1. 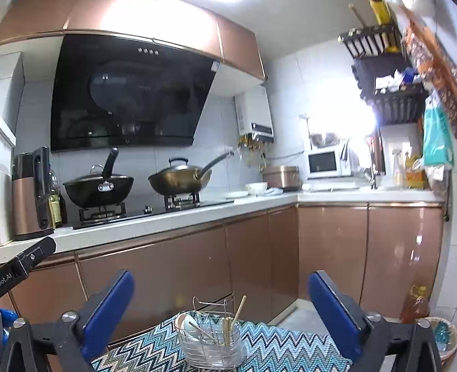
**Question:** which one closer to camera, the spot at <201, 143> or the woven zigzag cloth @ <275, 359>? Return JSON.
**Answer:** {"value": "woven zigzag cloth @ <275, 359>"}

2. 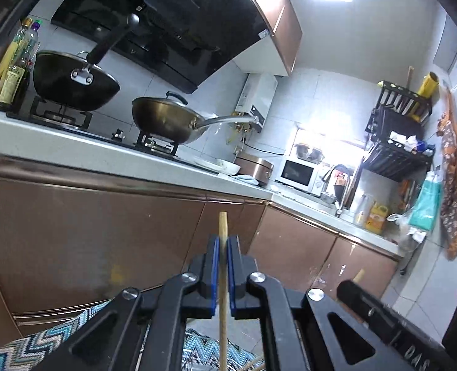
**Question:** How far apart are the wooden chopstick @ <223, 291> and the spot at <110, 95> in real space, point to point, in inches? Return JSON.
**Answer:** {"value_in": 22.3}

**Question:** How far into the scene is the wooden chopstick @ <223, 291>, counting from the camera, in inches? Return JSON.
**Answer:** {"value_in": 4.3}

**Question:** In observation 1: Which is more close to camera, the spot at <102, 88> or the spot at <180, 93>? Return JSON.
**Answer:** {"value": "spot at <102, 88>"}

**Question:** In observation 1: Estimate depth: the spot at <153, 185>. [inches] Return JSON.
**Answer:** {"value_in": 38.5}

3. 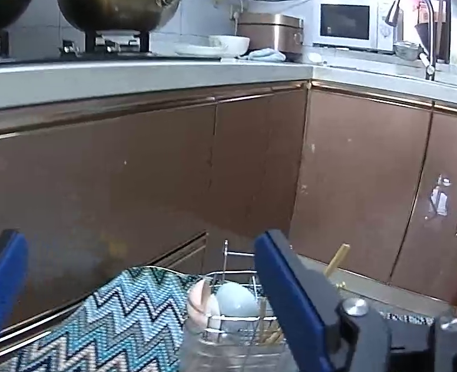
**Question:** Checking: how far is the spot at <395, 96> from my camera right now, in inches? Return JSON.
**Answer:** {"value_in": 42.3}

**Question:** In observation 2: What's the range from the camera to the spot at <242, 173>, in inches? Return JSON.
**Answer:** {"value_in": 58.4}

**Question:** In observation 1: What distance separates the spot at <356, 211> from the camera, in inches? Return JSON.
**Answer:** {"value_in": 37.9}

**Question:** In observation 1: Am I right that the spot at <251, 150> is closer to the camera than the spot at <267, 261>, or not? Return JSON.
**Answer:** {"value": false}

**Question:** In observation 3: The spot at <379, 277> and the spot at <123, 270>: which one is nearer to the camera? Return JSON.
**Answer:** {"value": "spot at <123, 270>"}

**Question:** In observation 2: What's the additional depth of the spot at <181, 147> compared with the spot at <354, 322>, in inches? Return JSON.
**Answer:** {"value_in": 43.8}

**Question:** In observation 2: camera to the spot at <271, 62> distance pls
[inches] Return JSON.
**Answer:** {"value_in": 42.6}

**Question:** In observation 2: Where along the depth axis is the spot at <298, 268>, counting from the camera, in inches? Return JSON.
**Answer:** {"value_in": 37.5}

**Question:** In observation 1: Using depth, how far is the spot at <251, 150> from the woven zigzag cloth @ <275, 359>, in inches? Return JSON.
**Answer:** {"value_in": 65.0}

